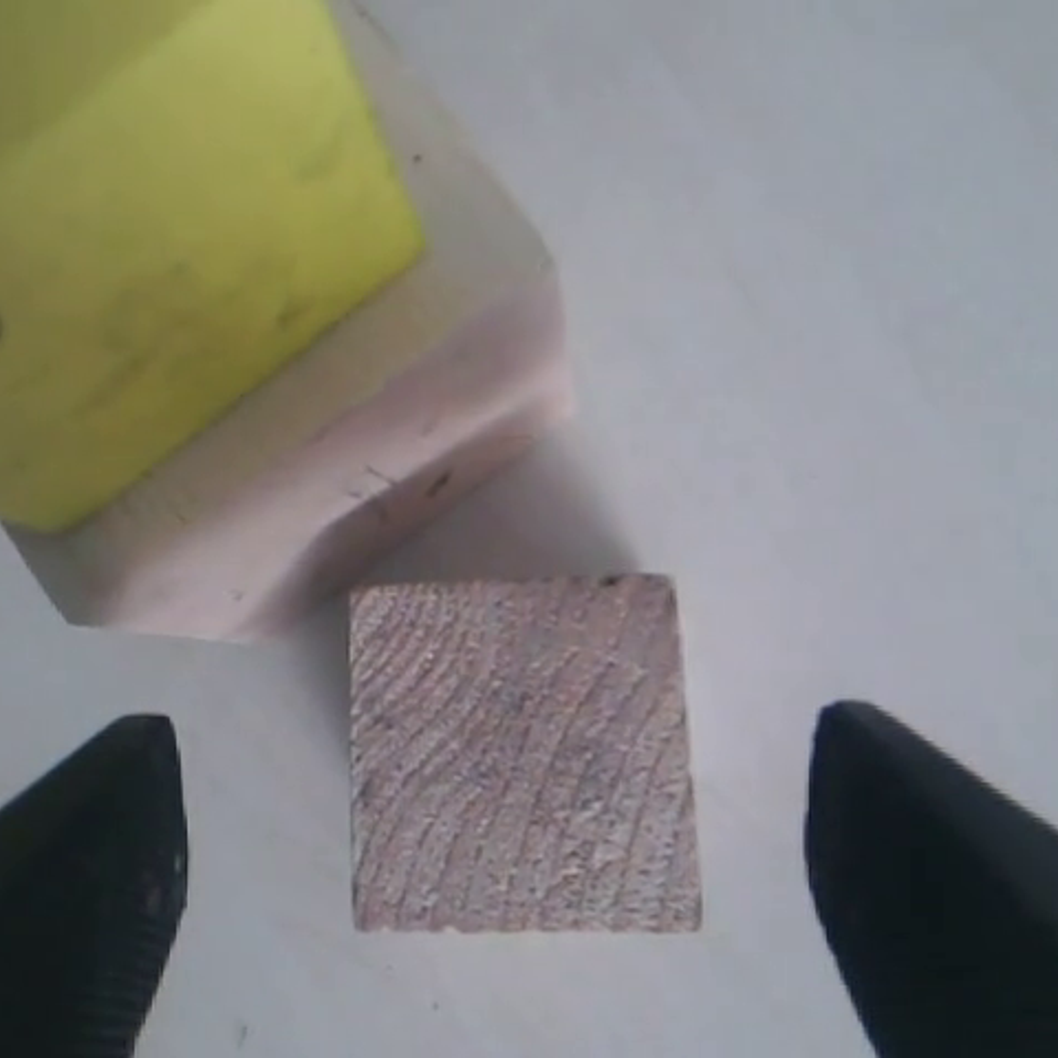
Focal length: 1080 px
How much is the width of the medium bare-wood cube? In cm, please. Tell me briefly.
Measured across, the medium bare-wood cube comes to 4.8 centimeters.

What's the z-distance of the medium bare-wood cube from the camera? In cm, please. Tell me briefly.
Along the camera's viewing axis, the medium bare-wood cube is 15.5 centimeters out.

